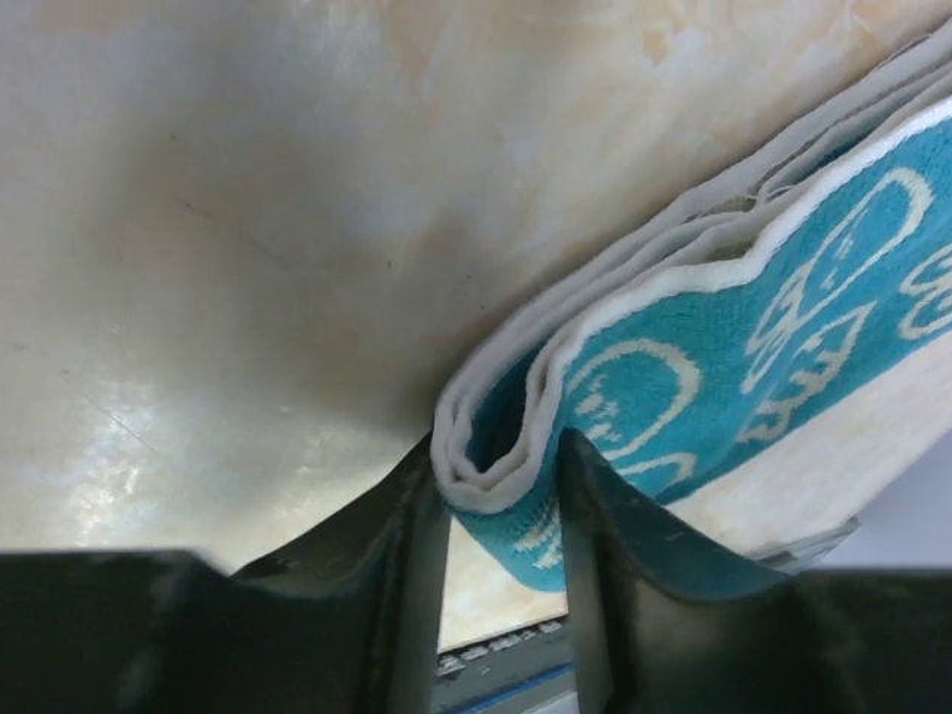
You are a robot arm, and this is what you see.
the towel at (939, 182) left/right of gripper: Right
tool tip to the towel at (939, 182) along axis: 2.0 inches
